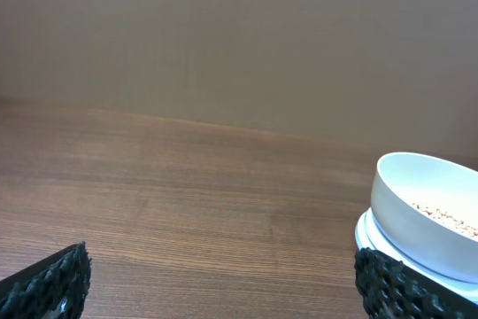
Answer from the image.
Right or left: which way to slide the gripper toward the bowl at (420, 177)?
right

How far in the gripper's pointing direction does the bowl lie beyond the fingertips in millimetres? Digits only.
254

